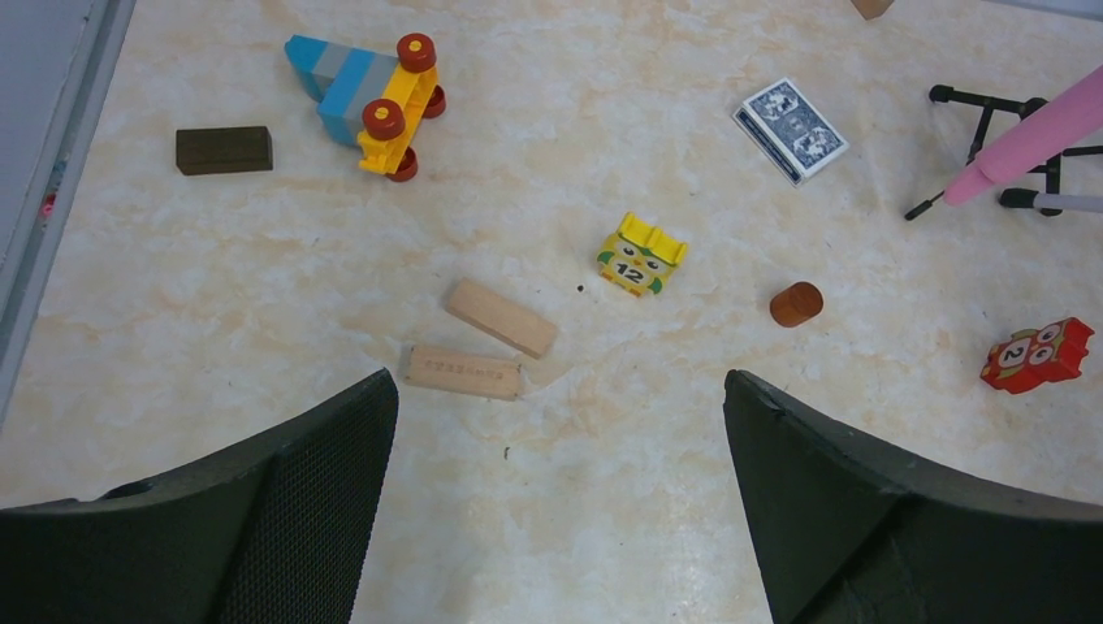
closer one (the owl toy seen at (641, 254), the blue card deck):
owl toy
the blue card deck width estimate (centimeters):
9
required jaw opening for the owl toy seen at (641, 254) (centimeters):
5
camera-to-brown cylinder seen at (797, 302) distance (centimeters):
43
